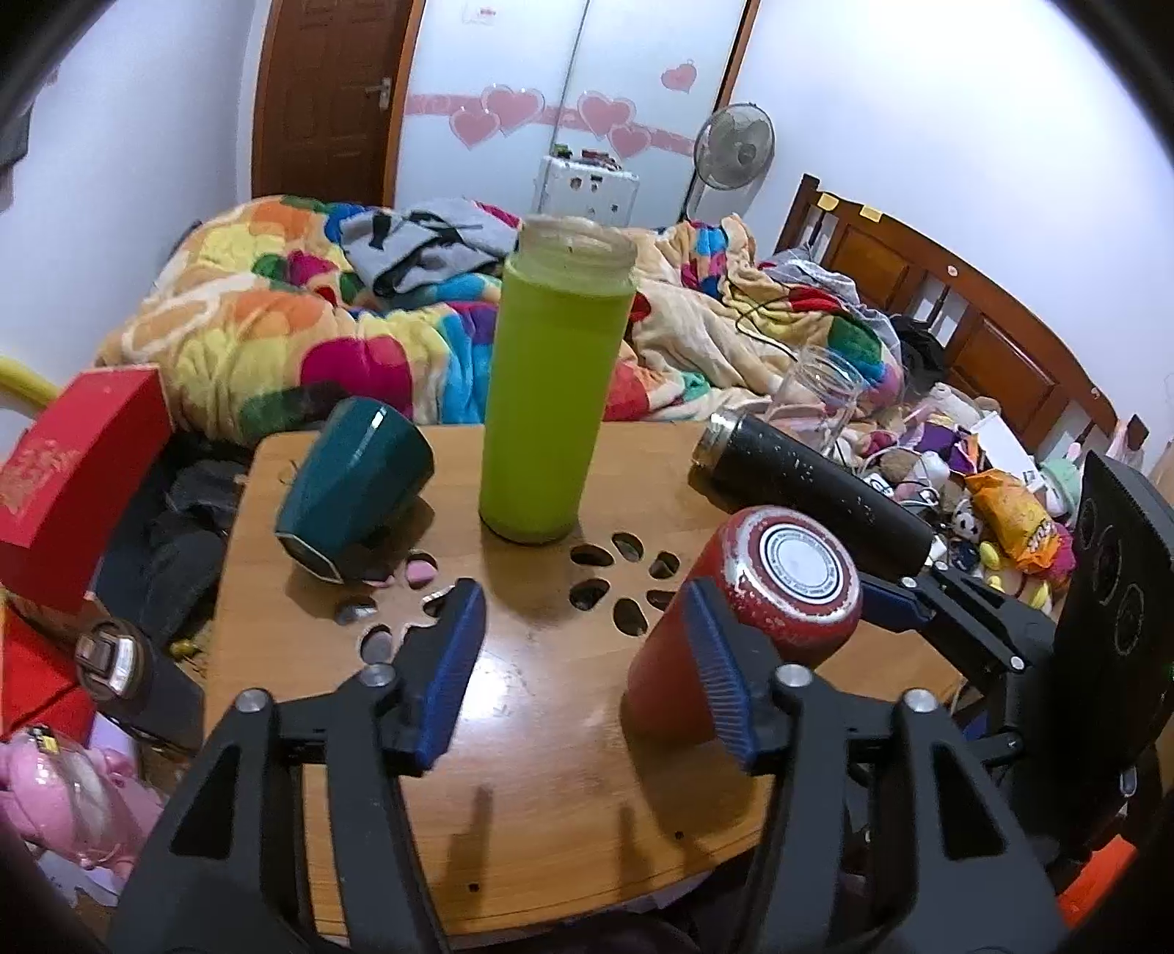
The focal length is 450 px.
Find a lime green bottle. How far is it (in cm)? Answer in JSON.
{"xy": [569, 289], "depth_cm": 17.2}
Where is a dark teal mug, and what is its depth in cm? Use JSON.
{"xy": [368, 461], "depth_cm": 21.4}
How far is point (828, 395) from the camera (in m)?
0.33
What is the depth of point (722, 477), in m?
0.34
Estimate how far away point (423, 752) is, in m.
0.06
